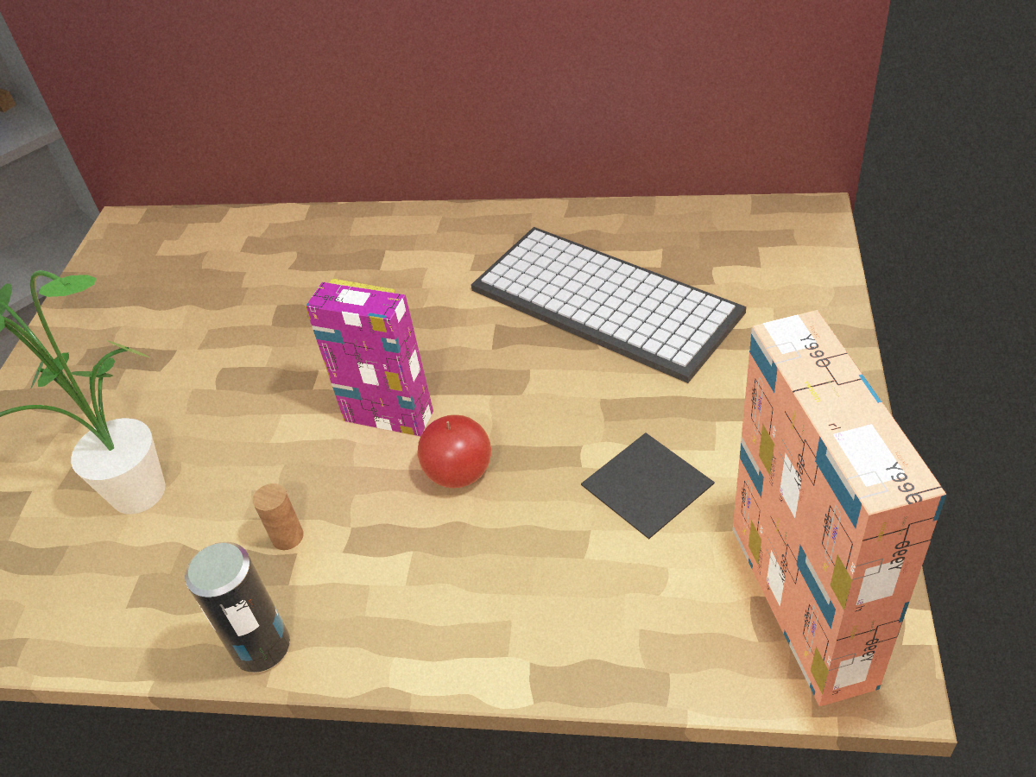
The camera is separated from the tile at [647, 484] by 0.99 m.
The segment joining the cylinder at [278, 516] and the box at [829, 505] has a length of 0.51 m.
In this image, the depth of the keyboard at [611, 302] is roughly 1.16 m.
The camera is separated from the box at [829, 505] by 0.69 m.
The direct distance between the tile at [647, 484] and the keyboard at [611, 302] works out to 0.26 m.
Seen from the camera, the cylinder at [278, 516] lies at a depth of 0.95 m.
